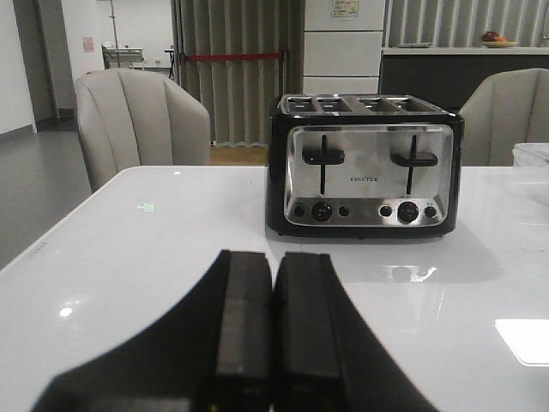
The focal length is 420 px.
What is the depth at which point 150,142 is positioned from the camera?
1511 mm

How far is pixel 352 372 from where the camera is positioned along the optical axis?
69 mm

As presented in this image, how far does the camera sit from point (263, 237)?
59.5 centimetres

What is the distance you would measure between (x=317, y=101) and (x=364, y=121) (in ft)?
0.524

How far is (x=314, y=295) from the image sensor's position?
0.093 metres

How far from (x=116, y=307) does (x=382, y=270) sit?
30.3cm

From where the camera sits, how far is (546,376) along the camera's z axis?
1.145 feet

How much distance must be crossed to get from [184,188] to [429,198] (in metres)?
0.438

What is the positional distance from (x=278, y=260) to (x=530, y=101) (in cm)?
147.8

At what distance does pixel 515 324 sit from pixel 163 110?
1372mm

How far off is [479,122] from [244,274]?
1.704m

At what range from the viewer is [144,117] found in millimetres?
1491

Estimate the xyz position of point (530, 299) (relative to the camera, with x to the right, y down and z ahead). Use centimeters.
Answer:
(27.3, 12.0, 45.4)

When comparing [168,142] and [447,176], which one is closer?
[447,176]

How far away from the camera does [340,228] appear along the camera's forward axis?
1.855 ft

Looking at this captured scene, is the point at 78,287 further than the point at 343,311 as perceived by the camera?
Yes

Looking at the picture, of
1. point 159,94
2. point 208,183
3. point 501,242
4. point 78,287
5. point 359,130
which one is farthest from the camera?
point 159,94

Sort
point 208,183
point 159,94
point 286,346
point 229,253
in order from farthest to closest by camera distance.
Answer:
point 159,94, point 208,183, point 229,253, point 286,346

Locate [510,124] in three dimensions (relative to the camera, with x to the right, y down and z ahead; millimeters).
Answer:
(892, -238, 1607)

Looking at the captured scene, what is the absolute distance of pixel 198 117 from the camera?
1588 mm

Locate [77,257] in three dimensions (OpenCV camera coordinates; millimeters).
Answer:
(-250, 90, 537)

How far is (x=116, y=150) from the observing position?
1.372m

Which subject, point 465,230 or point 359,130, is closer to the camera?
point 359,130
